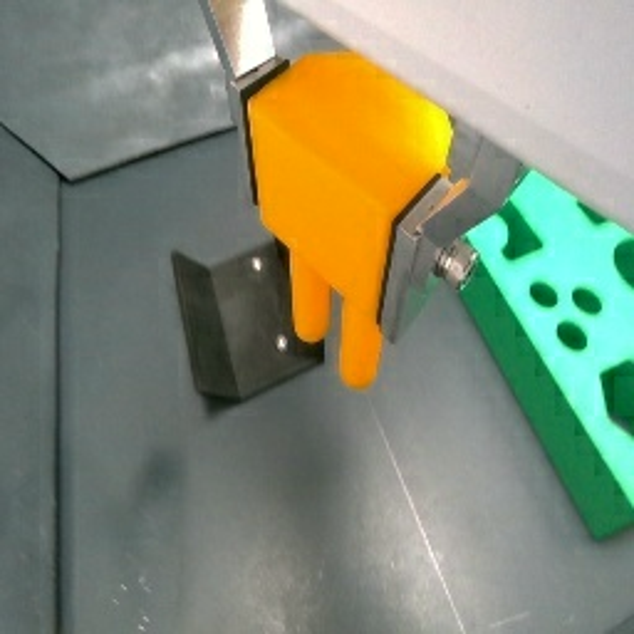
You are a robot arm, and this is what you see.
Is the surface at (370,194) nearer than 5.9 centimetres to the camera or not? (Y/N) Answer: N
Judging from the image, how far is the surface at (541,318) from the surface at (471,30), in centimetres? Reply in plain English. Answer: The surface at (541,318) and the surface at (471,30) sit about 27.8 centimetres from each other.
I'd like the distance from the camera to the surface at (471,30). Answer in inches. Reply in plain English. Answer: The estimated depth of the surface at (471,30) from the camera is 2.4 inches.
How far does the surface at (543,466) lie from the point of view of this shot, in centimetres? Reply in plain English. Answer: From where the picture was taken, the surface at (543,466) is about 29.2 centimetres away.
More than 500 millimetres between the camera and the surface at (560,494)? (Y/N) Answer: N
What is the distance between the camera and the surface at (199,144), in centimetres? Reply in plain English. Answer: The estimated depth of the surface at (199,144) from the camera is 49.3 centimetres.
